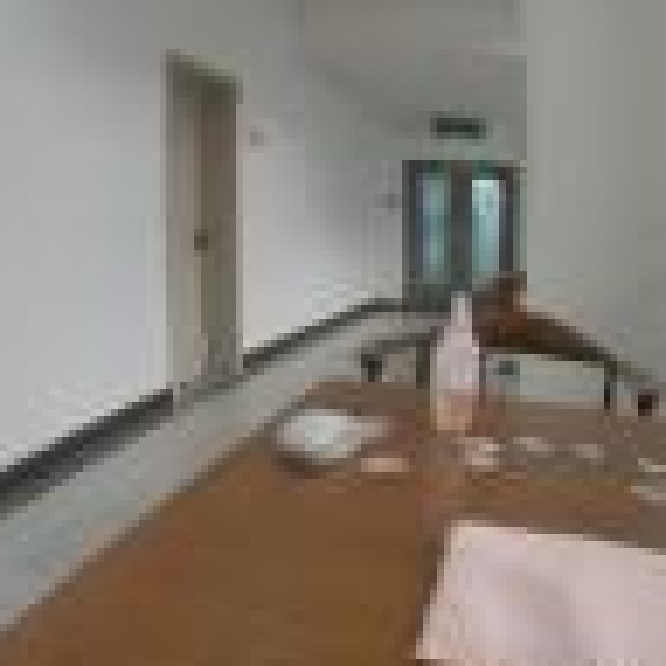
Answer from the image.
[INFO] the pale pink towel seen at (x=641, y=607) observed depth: 32cm
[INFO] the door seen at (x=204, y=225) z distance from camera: 420cm
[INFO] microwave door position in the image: no microwave door in this image
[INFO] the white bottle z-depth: 68cm
